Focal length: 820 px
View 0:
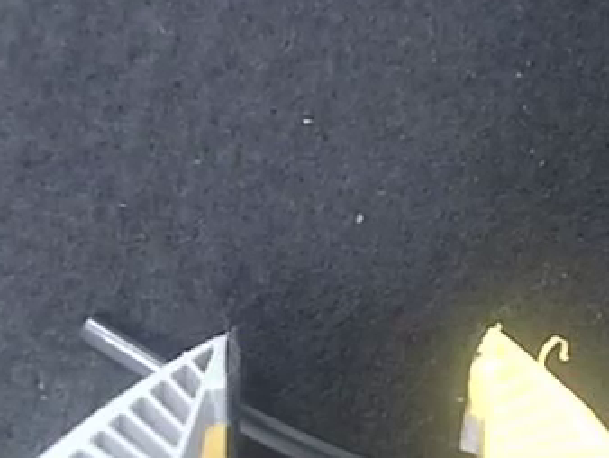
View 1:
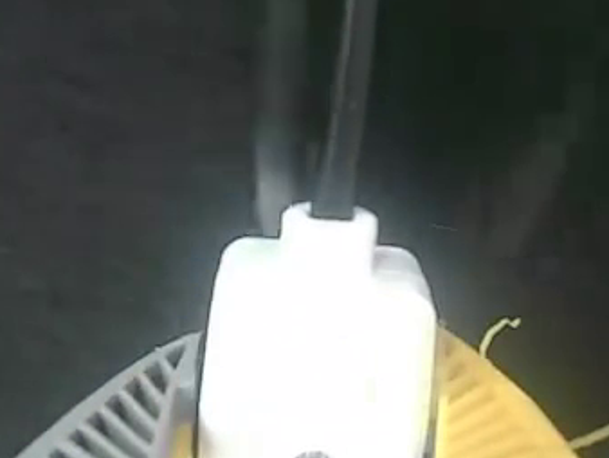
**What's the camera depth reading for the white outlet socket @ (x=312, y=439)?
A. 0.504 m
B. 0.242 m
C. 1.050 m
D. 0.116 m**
D. 0.116 m

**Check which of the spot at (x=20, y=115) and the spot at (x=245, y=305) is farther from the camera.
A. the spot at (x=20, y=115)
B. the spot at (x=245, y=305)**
A. the spot at (x=20, y=115)

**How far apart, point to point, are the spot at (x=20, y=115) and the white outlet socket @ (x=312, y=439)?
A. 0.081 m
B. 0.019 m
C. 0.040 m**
A. 0.081 m

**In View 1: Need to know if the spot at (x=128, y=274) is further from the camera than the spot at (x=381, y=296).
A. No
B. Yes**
B. Yes

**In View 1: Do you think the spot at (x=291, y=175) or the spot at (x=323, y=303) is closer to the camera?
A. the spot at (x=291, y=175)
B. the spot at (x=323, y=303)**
B. the spot at (x=323, y=303)

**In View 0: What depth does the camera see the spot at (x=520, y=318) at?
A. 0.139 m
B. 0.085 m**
A. 0.139 m

